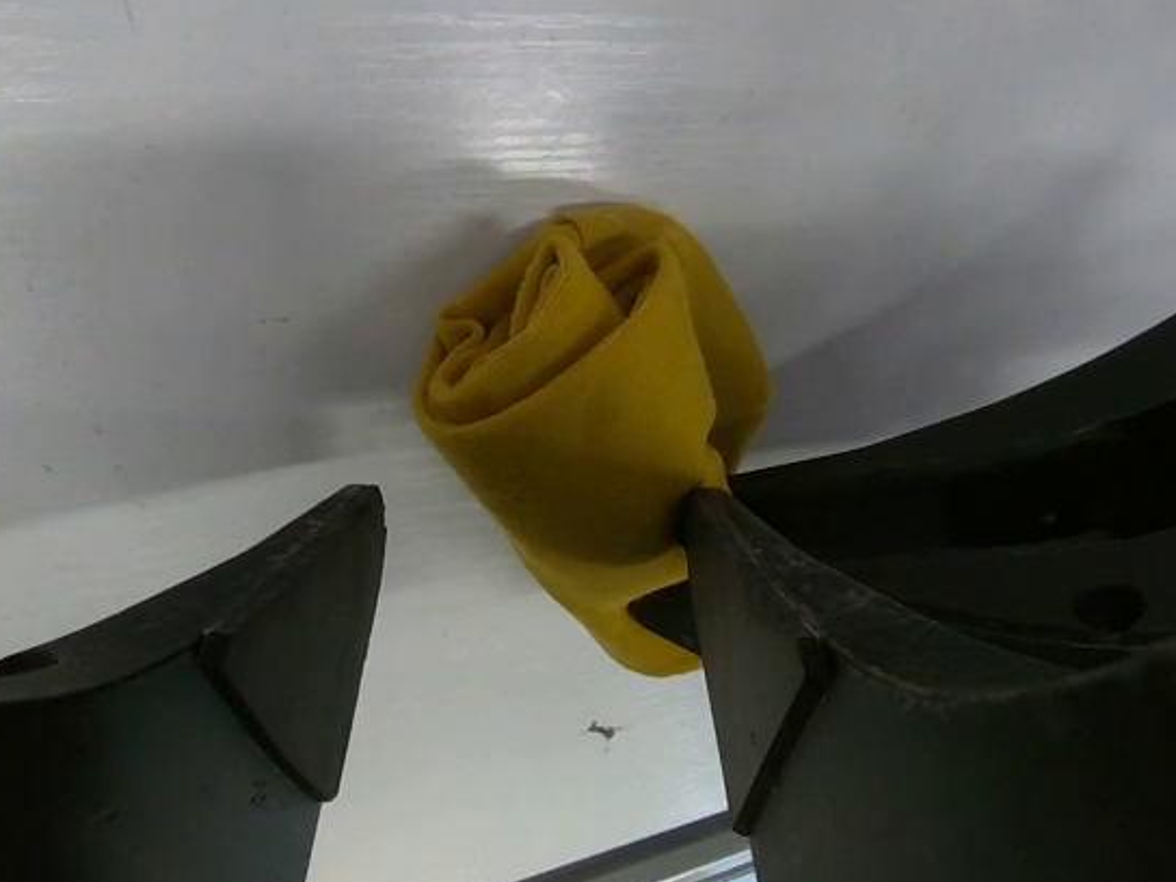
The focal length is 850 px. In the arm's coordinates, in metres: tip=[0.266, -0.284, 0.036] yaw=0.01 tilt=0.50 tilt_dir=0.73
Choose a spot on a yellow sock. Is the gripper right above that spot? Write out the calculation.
Yellow sock: at (595, 385)
Where the gripper would land: (532, 499)
Gap right in the image ~ 0.008 m
Gap up in the image ~ 0.026 m
Image right, in the arm's axes = (cos(yaw), sin(yaw)) = (cos(0.01), sin(0.01)) = (1.000, 0.010)
Image up, in the arm's axes = (-sin(yaw), cos(yaw)) = (-0.010, 1.000)
Move = gap right * image right + gap up * image up = 0.008 * (1.000, 0.010) + 0.026 * (-0.010, 1.000) = (0.008, 0.026) m
Target = tip + move = (0.266, -0.284) + (0.008, 0.026) = (0.274, -0.258) m
Distance to move = sqrt(0.008**2 + 0.026**2) = 0.027 m
Lined up (within 0.02 m)? 0.027 >= 0.02, so no
